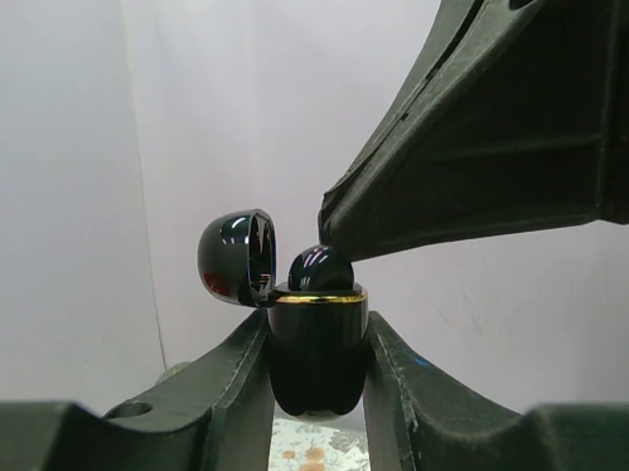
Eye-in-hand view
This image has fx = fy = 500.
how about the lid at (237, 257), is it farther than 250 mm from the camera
nope

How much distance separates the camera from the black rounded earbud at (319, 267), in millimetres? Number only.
112

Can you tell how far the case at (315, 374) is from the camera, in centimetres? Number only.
10.5

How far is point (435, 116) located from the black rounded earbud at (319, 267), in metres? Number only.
0.050

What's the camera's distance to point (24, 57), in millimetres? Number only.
709

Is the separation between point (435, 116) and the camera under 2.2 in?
nope

